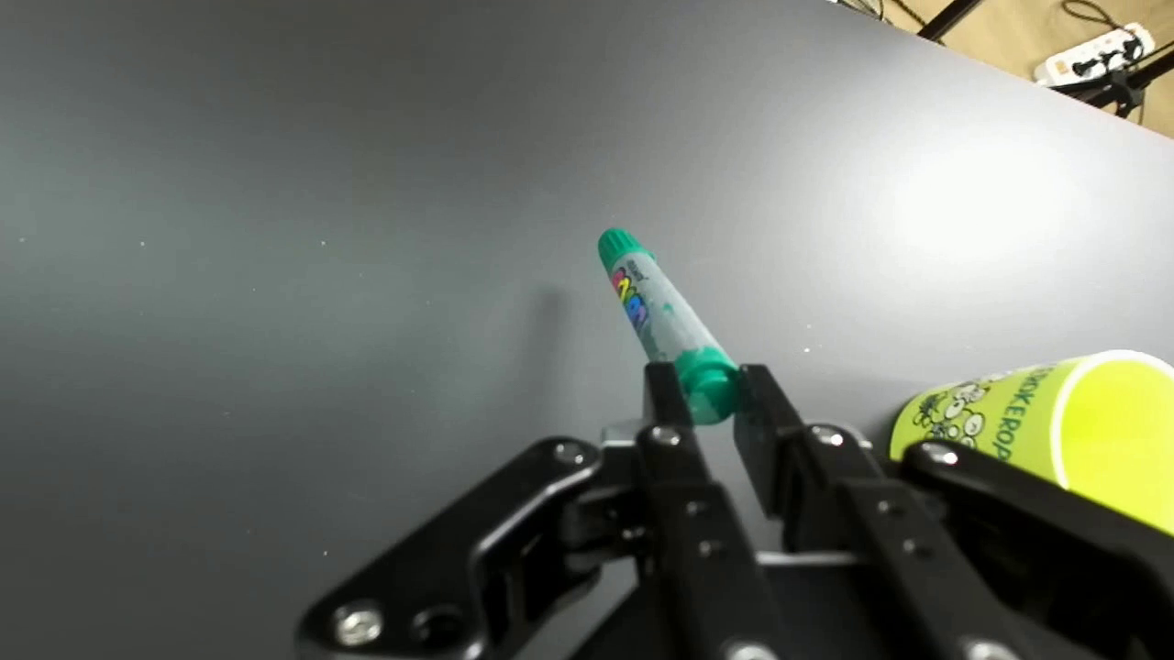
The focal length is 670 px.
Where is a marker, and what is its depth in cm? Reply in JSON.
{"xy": [670, 315], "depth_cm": 20.2}
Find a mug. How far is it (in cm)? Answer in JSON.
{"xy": [1032, 413], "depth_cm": 27.5}
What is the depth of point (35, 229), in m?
0.27
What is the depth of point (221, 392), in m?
0.28
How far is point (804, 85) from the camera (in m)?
0.38
